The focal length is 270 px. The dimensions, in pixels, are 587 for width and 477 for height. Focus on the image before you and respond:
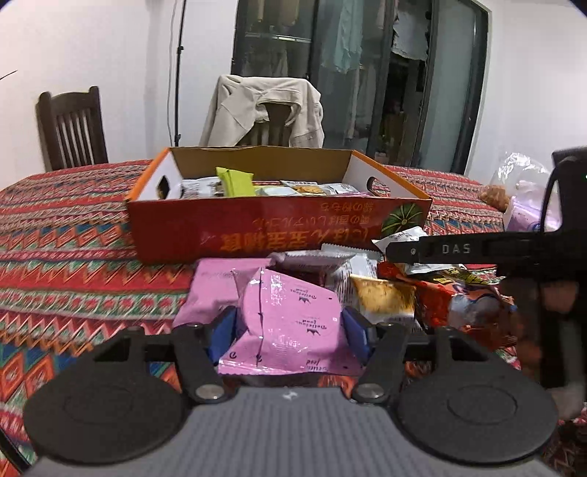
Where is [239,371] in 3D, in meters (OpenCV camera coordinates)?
(-0.024, 0.059, 0.115)

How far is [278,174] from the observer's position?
0.451 metres

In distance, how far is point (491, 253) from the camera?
13.4 cm

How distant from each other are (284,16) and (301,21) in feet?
0.458

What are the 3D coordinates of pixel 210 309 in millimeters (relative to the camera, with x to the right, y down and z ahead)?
(-58, 46, 185)

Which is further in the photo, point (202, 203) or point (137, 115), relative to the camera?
point (137, 115)

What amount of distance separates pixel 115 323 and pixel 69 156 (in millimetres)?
838

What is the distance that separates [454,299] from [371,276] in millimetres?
78

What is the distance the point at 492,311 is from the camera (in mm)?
164

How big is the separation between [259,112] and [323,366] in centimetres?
121.1

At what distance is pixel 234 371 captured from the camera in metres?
0.114

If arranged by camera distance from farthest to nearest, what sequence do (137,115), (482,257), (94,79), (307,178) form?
(137,115)
(94,79)
(307,178)
(482,257)

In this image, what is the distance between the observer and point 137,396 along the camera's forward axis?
0.049 m

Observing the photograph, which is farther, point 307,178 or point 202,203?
point 307,178

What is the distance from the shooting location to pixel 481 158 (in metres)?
2.149

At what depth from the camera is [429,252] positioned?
171 mm

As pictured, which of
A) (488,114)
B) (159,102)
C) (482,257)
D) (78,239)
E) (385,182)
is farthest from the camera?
(488,114)

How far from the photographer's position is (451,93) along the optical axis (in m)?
1.914

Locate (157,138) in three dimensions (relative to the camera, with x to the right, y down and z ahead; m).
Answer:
(-0.912, -0.722, 1.615)

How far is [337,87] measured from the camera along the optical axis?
2193 mm

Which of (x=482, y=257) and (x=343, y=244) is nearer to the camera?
(x=482, y=257)

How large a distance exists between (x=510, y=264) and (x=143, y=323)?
0.858 feet

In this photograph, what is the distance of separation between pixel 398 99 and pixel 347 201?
12.244 feet
